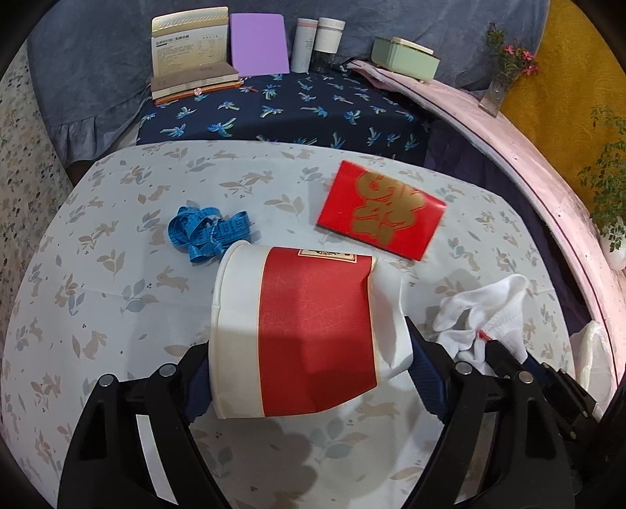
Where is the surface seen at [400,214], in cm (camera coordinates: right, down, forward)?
(6.5, -3.0, 17.1)

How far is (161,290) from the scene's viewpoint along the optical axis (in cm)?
14.3

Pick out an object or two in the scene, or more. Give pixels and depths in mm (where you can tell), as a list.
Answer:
- booklet (190, 43)
- bunched blue tape measure (207, 233): 151 mm
- green box (405, 59): 496 mm

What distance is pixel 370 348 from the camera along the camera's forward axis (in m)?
0.09

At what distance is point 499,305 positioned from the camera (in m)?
0.14

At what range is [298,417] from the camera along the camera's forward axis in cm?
11.3

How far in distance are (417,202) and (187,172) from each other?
8.60 inches

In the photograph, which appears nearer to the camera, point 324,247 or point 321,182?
point 324,247

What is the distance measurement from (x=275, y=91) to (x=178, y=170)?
349mm

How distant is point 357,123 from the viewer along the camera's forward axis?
0.45 metres

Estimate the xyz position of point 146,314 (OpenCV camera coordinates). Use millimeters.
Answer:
(-114, 41, 131)

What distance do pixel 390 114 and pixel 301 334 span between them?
1.837 ft

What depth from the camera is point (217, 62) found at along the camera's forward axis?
452 millimetres

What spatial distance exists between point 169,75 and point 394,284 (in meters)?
0.66

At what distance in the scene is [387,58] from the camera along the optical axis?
515 millimetres

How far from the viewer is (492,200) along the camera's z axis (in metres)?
0.28

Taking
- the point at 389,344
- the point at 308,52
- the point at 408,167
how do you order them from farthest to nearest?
the point at 308,52 > the point at 408,167 > the point at 389,344

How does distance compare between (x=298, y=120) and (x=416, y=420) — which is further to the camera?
(x=298, y=120)
